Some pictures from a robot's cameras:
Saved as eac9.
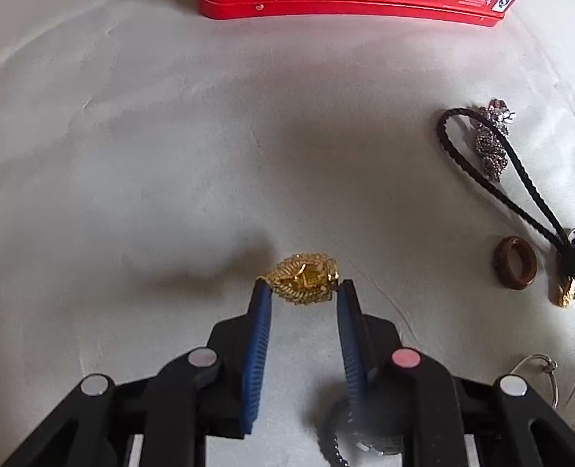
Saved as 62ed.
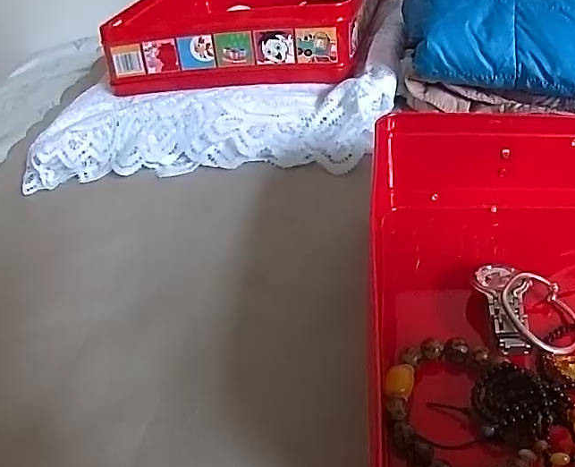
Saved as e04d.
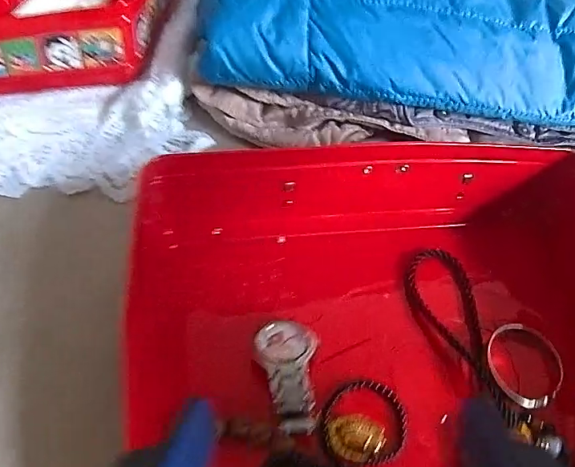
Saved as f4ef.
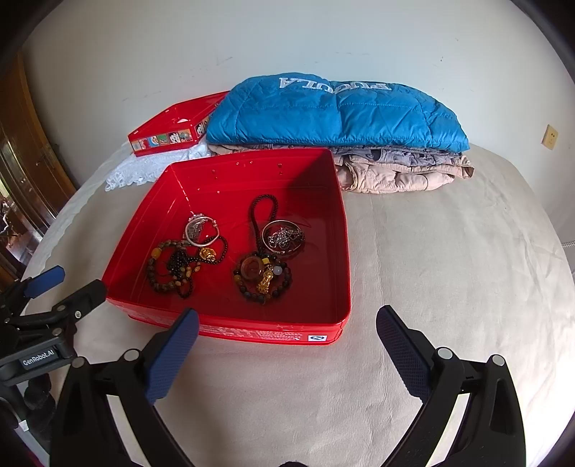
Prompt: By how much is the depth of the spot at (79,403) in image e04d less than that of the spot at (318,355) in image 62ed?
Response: 43 millimeters

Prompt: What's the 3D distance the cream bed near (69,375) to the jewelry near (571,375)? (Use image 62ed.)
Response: 254 millimeters

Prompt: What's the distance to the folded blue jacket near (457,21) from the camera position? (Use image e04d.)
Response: 287 millimeters

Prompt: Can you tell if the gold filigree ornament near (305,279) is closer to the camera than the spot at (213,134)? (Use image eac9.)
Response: yes

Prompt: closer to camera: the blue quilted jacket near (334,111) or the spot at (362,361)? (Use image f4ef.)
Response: the spot at (362,361)

